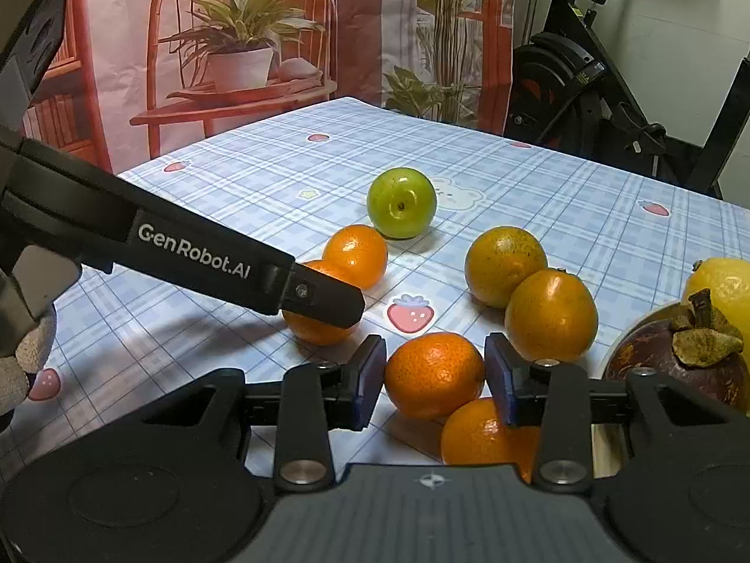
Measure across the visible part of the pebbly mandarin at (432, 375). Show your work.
Physical size ≈ 3.2 cm
Opposite edges: (394, 404), (474, 346)
Size in the image = √((474 - 394)² + (404 - 346)²) = 99 px
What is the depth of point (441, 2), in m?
0.994
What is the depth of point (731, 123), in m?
0.785
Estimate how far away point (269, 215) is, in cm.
32.0
